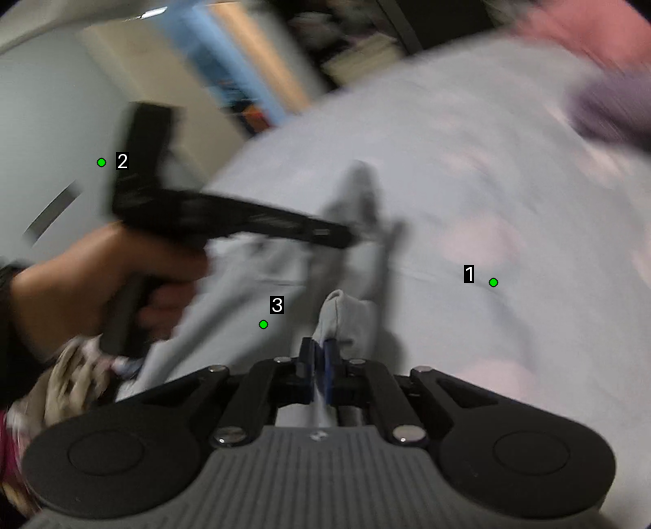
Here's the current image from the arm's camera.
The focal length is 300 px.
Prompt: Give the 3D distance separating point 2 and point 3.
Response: 1.950 meters

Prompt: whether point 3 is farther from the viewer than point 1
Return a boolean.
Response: true

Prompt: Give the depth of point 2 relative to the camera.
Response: 1.482 meters

